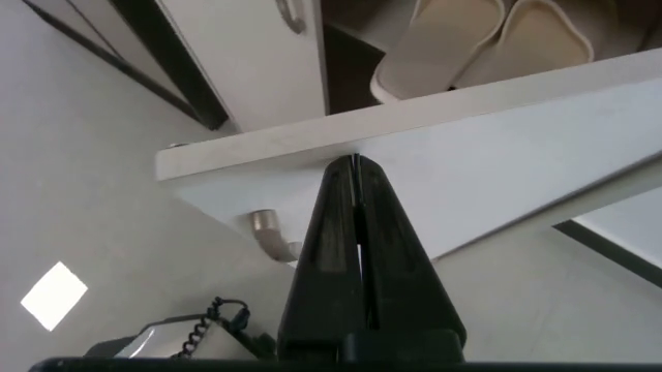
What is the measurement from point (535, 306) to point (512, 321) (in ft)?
0.259

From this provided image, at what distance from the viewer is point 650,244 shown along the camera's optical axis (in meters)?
0.817

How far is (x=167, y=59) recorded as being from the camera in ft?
2.676

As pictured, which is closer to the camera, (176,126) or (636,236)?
(636,236)

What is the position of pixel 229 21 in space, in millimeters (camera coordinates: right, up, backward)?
(-126, 206, -422)

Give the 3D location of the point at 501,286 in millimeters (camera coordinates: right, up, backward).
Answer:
(492, -292, -965)

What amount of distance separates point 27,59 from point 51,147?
17.00 inches

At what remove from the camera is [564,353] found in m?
0.892

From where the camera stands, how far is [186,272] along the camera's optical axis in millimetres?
1048

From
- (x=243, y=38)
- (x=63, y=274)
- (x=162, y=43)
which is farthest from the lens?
(x=63, y=274)

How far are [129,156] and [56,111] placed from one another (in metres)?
0.389

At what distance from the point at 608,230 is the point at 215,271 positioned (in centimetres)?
109.9

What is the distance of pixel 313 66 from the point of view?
0.395m

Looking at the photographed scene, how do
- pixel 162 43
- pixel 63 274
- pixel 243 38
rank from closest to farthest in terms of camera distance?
1. pixel 243 38
2. pixel 162 43
3. pixel 63 274

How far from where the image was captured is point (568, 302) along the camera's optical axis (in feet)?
3.067

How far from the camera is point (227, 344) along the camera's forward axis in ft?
2.647

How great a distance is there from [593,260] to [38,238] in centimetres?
175.6

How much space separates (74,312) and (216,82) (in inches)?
36.80

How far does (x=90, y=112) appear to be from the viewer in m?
1.245

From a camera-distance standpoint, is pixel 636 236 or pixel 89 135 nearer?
pixel 636 236

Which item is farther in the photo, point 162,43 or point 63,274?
point 63,274

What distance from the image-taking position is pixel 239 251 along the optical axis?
105.2 cm

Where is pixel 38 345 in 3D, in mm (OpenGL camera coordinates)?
(-904, -500, -1042)
